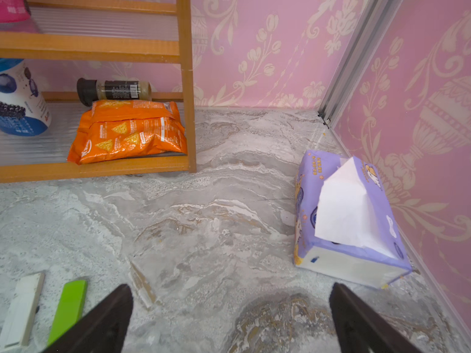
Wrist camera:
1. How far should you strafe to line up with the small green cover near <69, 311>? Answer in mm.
Estimate: 142 mm left.
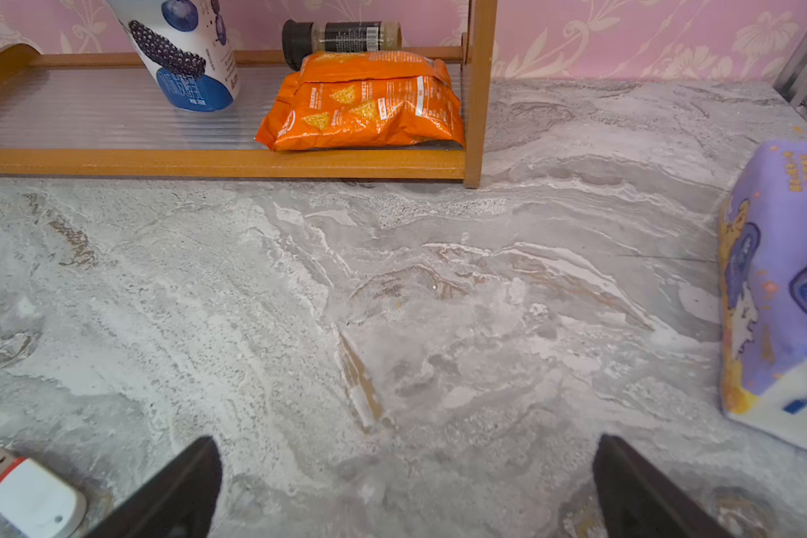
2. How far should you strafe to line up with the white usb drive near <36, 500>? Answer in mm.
Estimate: 150 mm left.
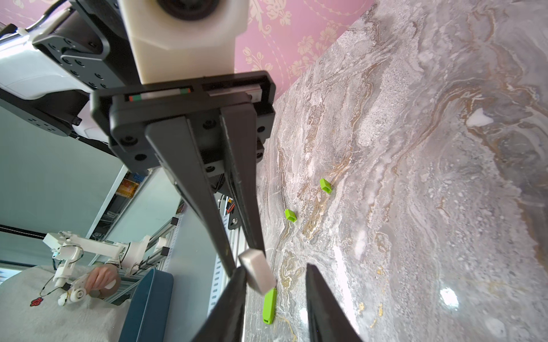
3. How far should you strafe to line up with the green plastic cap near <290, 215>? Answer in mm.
Estimate: 25 mm right.
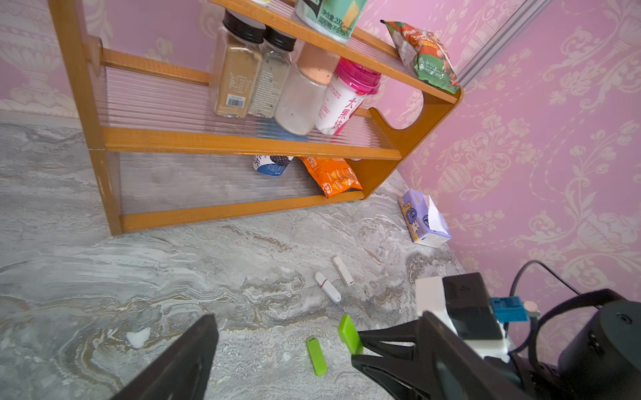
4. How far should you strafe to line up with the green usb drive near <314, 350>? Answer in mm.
Estimate: 4 mm left.
